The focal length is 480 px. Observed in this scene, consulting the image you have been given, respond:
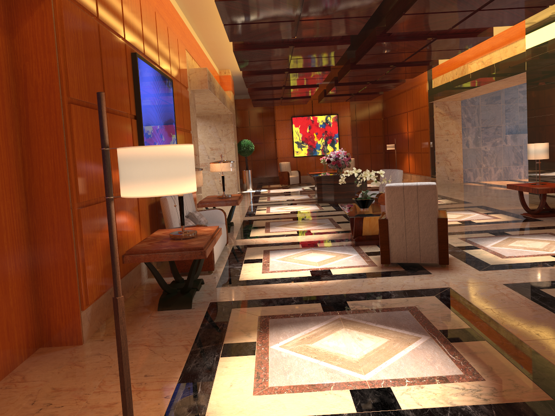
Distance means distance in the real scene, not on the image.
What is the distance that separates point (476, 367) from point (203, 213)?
16.3 feet

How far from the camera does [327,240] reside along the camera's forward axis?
731 centimetres

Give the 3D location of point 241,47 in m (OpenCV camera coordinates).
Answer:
(-0.66, -2.58, 8.80)

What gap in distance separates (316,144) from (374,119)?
12.9 ft

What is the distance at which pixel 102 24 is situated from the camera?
450cm

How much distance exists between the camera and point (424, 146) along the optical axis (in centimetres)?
1688

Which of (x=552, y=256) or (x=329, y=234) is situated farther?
(x=329, y=234)

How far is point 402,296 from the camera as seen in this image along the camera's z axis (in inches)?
174

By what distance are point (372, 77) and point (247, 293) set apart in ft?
32.3

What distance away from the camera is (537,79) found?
9526 mm

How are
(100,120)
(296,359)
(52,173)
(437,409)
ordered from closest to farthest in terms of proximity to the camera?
(100,120), (437,409), (296,359), (52,173)

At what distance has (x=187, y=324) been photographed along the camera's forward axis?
157 inches

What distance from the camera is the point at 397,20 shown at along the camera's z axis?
24.2ft

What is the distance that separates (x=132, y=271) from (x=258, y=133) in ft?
59.0

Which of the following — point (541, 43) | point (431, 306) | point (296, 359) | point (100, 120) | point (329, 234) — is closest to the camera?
point (100, 120)

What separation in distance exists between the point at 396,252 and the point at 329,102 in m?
14.5

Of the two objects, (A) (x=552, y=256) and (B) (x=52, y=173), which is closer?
(B) (x=52, y=173)

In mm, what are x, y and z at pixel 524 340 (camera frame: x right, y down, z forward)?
(1687, 1038, 3275)

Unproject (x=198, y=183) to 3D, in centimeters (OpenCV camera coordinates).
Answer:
(-75, -5, 455)

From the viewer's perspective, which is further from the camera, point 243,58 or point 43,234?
point 243,58

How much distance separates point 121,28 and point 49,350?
127 inches

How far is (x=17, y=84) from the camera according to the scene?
3.53 metres

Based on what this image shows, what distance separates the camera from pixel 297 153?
2054cm
